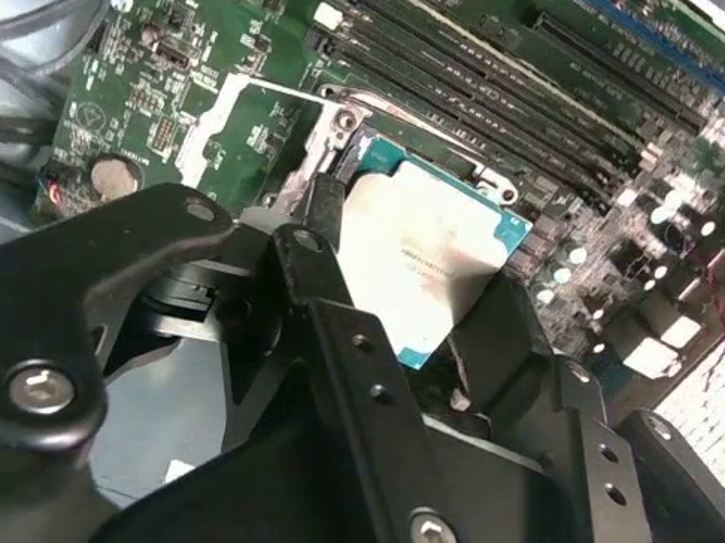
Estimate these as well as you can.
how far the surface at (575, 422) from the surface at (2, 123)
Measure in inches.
11 inches

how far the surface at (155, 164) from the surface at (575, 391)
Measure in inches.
9 inches

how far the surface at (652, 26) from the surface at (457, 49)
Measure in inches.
3 inches

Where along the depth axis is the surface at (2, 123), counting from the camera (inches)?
11 inches

